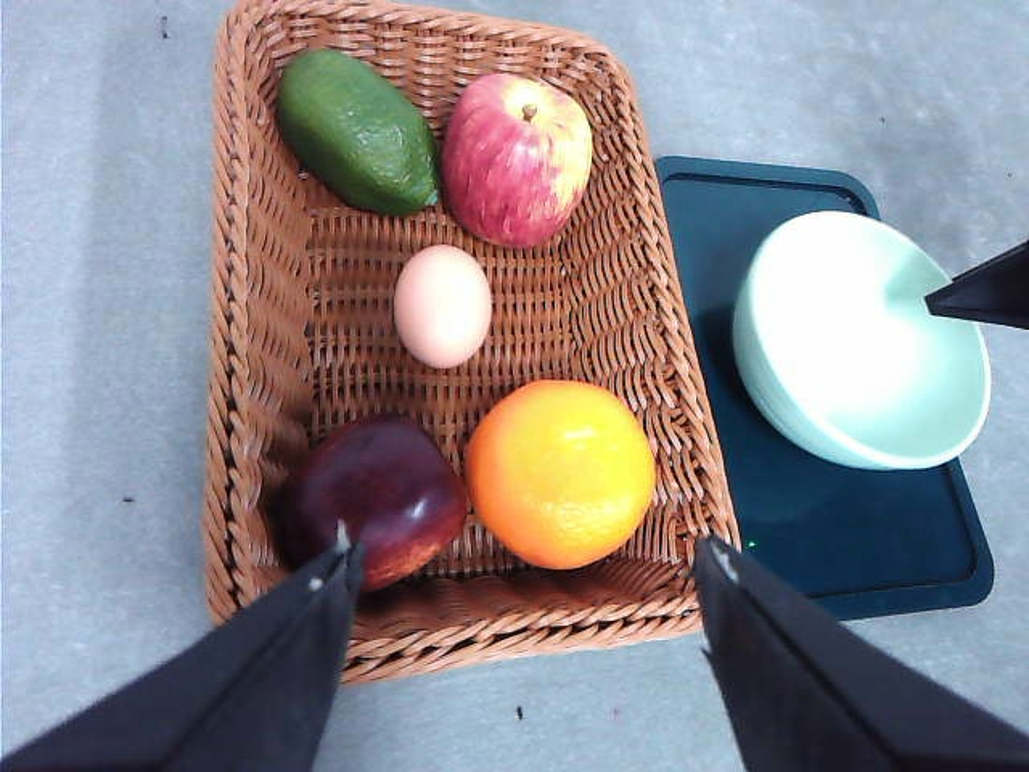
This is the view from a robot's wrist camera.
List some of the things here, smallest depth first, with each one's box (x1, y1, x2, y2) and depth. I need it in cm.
dark purple fruit: [273, 415, 466, 590]; 25.5 cm
orange fruit: [466, 381, 656, 569]; 27.6 cm
red apple: [442, 74, 592, 248]; 31.8 cm
green avocado: [278, 48, 439, 216]; 32.0 cm
brown wicker basket: [203, 0, 738, 682]; 32.5 cm
dark blue tray: [658, 156, 994, 619]; 38.5 cm
light green bowl: [733, 212, 990, 470]; 41.9 cm

